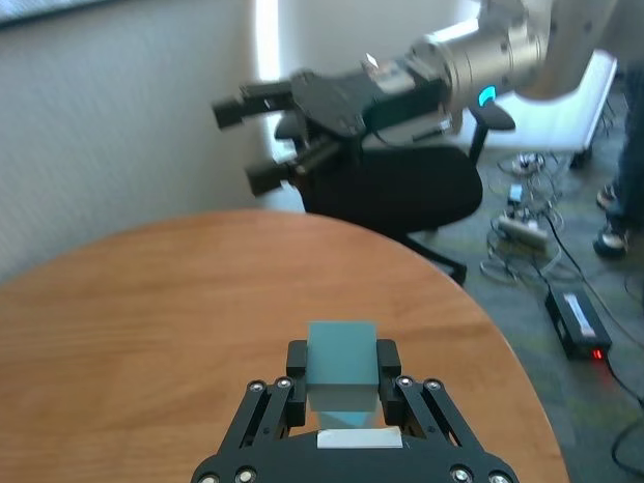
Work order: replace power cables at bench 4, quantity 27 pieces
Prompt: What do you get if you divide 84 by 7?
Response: 12

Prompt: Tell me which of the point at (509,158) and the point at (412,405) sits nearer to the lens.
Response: The point at (412,405) sits closer.

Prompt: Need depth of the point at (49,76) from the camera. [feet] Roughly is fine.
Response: Close to 2 ft.

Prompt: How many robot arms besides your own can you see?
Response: Just one

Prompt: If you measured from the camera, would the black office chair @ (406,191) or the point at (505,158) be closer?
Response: The black office chair @ (406,191) is the nearer one.

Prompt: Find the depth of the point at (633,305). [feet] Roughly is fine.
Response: Roughly 4 ft from the viewpoint.

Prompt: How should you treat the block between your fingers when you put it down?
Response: Lower it gently until it rests flat on the table, then open the fingers slowly.

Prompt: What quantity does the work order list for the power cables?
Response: 27 pieces

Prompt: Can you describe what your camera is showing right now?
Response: A gripper holds a teal block over a round-edged wooden table, with another robot arm, a dark chair and cables on the floor beyond it.

